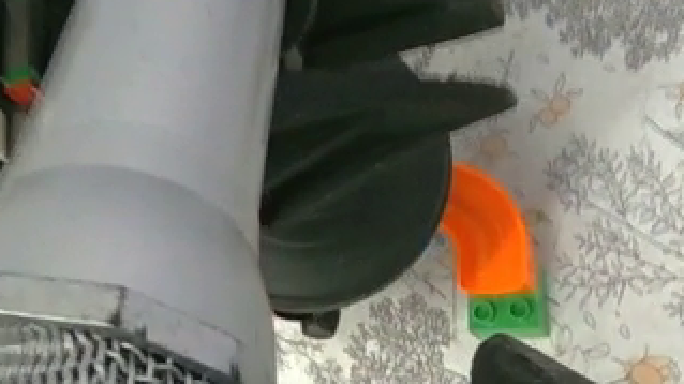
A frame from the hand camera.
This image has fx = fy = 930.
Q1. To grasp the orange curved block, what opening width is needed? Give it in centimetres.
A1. The true width of the orange curved block is 3.3 centimeters.

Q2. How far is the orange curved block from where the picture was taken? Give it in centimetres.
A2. The picture puts the orange curved block at a depth of 42.0 centimeters.

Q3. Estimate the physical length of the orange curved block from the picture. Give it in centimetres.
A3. The physical length of the orange curved block comes to roughly 6.3 centimeters.

